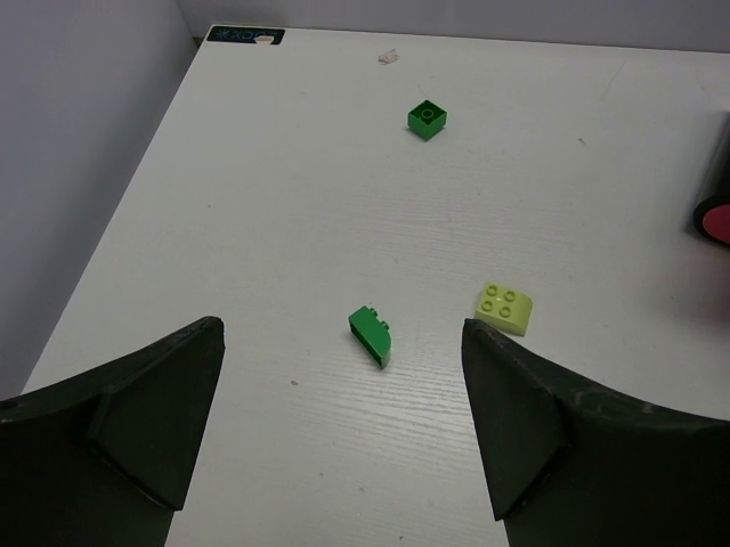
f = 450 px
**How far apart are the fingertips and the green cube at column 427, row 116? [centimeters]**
approximately 41.7 cm

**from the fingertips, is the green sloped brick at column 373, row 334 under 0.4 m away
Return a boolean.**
true

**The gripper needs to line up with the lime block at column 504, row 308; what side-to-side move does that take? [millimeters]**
right: 135 mm

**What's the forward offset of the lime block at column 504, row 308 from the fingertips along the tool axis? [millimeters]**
approximately 148 mm

